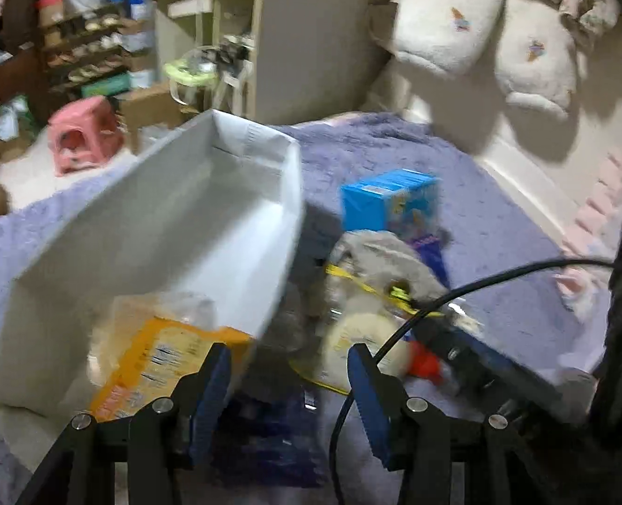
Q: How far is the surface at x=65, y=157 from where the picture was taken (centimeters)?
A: ~86.3cm
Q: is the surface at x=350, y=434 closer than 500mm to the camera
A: yes
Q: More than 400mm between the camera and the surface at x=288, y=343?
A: no
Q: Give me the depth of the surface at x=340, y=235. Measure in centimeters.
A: ~33.5cm
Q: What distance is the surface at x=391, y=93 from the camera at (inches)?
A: ~24.7in
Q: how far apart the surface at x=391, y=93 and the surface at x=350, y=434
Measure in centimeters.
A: ~71.6cm
